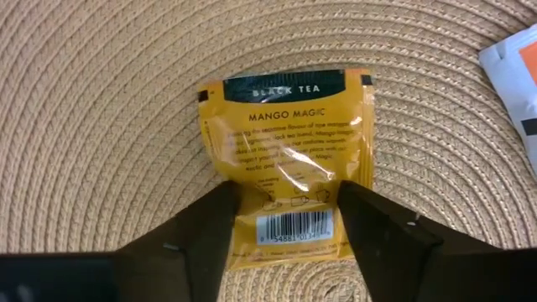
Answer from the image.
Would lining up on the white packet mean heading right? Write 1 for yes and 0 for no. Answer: 1
